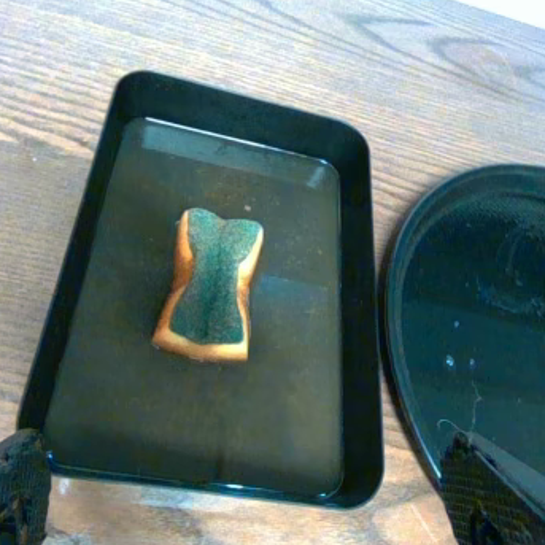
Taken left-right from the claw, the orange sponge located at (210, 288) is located 0.8 in to the left.
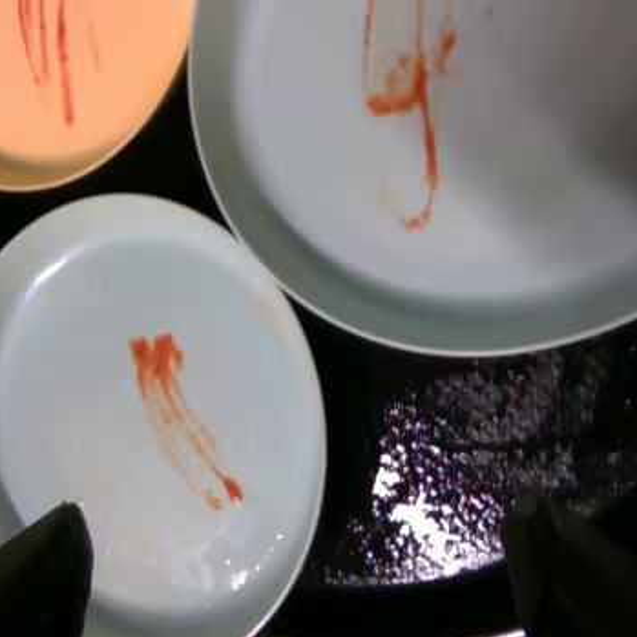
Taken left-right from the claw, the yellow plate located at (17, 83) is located 4.7 in to the left.
